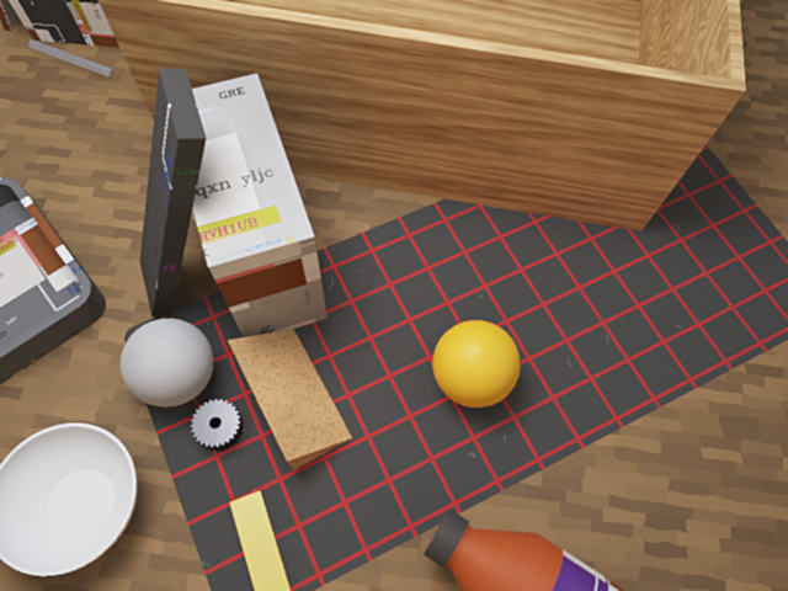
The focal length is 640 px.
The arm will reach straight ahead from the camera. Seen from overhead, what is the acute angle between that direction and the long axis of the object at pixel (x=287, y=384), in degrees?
Approx. 33 degrees

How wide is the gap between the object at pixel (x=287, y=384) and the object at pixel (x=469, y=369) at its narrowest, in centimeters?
Approx. 6.8 cm

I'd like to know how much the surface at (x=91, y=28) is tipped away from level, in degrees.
Approx. 90 degrees

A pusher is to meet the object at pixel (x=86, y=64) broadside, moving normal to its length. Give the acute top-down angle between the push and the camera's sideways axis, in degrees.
Approx. 71 degrees

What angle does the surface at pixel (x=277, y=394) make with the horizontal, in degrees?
Approx. 37 degrees

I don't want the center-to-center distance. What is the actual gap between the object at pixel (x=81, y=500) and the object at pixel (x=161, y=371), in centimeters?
Approx. 2.6 cm

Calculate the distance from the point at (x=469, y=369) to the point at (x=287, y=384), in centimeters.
Approx. 12.1 cm

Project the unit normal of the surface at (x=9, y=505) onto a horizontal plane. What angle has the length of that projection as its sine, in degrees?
Approx. 56 degrees

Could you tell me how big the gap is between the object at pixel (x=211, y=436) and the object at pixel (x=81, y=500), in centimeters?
Approx. 3.8 cm

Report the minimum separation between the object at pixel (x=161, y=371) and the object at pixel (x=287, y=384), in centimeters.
Approx. 1.2 cm

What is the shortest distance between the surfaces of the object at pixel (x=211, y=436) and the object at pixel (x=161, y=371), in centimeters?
Approx. 0.7 cm

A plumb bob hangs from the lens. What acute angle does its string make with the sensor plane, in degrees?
Approx. 65 degrees

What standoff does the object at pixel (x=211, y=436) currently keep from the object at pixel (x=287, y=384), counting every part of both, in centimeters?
Approx. 1.4 cm

